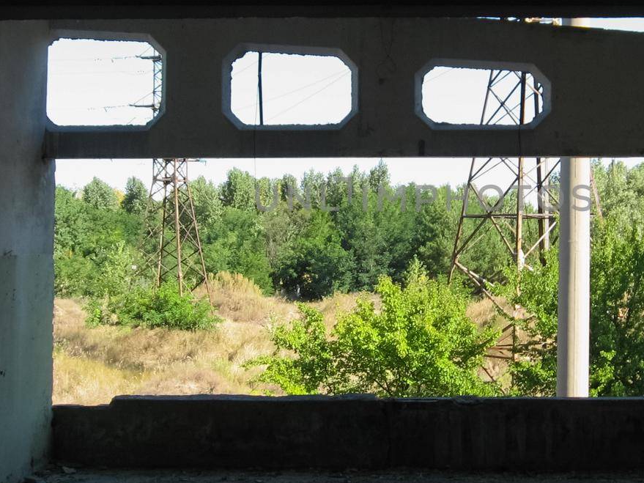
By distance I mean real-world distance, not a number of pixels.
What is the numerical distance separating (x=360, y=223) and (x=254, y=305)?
5.68 m

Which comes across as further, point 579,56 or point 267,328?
point 267,328

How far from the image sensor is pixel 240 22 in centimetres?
853

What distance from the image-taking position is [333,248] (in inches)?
1467

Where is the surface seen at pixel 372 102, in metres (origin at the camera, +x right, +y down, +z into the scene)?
(0.40, -1.12, 8.36)

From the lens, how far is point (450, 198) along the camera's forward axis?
39028mm

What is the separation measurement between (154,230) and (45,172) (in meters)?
29.4

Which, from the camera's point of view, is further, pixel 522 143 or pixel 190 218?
pixel 190 218

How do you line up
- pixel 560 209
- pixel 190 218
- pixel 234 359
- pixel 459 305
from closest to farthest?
pixel 560 209 → pixel 459 305 → pixel 234 359 → pixel 190 218

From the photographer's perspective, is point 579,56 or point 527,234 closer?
point 579,56

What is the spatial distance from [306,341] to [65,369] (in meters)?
9.89

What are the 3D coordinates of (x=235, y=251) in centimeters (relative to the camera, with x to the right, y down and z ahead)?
(-308, 36, 3814)

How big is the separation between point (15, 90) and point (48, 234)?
1343 mm

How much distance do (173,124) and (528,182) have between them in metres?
15.3

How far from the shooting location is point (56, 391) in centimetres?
2329

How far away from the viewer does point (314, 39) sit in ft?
27.7

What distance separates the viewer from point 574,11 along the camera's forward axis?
3150 mm

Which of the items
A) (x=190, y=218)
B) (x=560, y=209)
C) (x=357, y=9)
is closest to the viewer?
(x=357, y=9)

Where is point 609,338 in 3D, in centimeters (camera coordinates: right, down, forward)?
(530, 179, 1898)

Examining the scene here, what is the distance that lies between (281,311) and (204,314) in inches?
169

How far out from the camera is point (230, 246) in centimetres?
3822

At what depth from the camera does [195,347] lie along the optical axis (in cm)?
3020

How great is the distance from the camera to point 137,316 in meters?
31.1
